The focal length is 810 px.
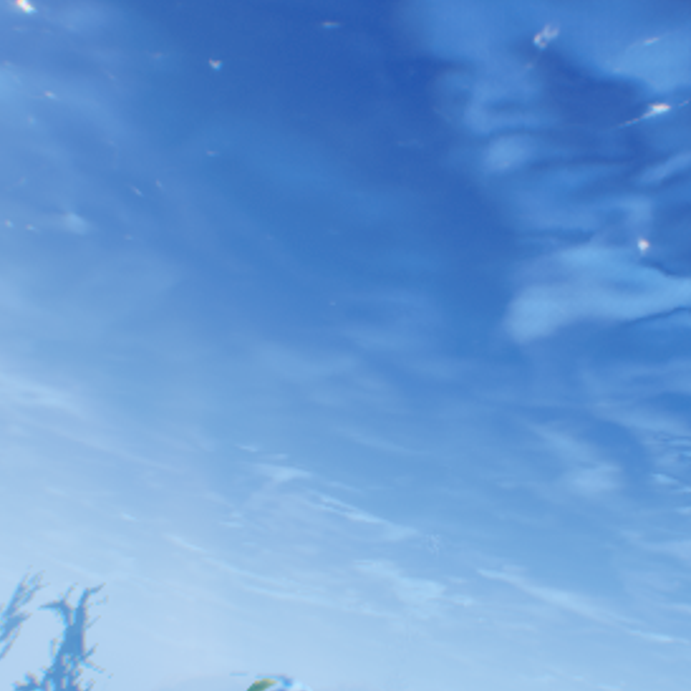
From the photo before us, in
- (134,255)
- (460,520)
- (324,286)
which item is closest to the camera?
(324,286)

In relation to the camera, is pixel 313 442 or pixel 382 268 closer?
pixel 382 268

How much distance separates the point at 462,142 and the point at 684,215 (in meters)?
2.94

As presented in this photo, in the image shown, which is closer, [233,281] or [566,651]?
[233,281]

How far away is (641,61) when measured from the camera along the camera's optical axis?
815 cm

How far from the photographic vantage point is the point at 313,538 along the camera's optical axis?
2853 centimetres

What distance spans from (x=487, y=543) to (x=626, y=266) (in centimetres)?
1447

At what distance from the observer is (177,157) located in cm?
1225

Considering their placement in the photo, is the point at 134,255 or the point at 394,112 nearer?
the point at 394,112

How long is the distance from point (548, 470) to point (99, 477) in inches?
684

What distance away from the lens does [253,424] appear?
20611 mm

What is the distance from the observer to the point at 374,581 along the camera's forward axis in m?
31.7

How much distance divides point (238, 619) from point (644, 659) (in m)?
26.7

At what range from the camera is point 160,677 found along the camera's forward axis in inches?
1575

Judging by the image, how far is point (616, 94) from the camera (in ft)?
28.2

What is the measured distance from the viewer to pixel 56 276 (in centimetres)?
1676

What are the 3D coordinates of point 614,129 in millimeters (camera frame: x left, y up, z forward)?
(-3104, 2463, 9015)

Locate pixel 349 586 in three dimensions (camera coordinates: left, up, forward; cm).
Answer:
(-31, -1015, 3374)

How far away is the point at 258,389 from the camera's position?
61.0 feet

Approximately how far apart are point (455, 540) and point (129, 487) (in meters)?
11.8

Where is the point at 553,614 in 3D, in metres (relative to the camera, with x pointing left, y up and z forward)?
(-7.76, -10.03, 28.62)

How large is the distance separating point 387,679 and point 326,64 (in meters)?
55.3

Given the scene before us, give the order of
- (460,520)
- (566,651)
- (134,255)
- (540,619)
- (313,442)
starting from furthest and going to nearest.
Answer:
(566,651) > (540,619) > (460,520) > (313,442) > (134,255)
